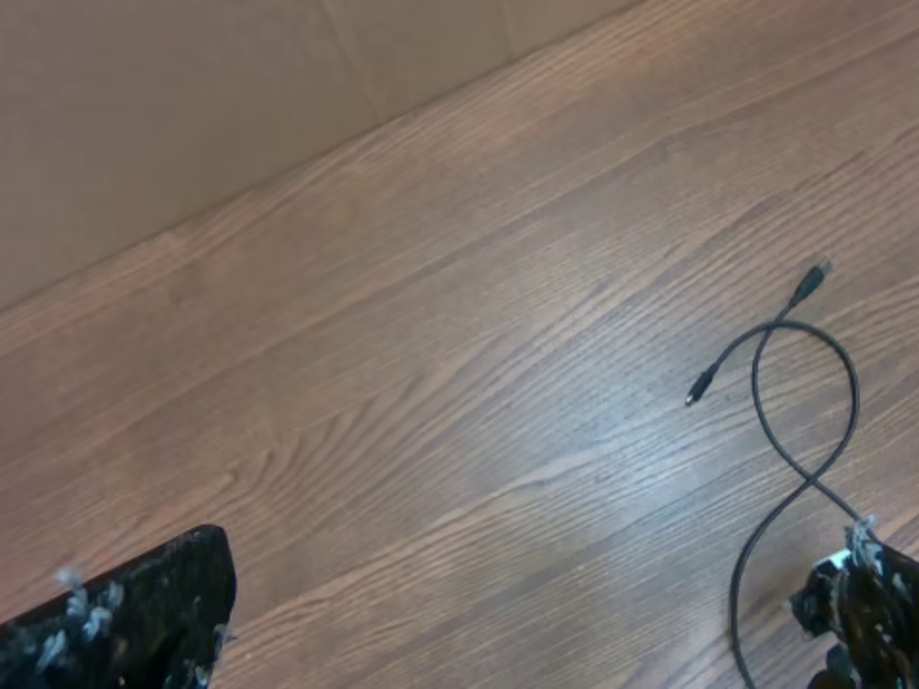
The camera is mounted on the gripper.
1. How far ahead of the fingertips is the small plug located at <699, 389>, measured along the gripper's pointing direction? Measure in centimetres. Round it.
38 cm
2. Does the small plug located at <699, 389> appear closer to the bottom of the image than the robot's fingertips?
no
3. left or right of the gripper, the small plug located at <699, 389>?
right
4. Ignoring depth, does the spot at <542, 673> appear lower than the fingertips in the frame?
yes
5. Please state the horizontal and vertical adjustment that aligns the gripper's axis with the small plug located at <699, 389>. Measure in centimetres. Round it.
right: 13 cm, down: 19 cm
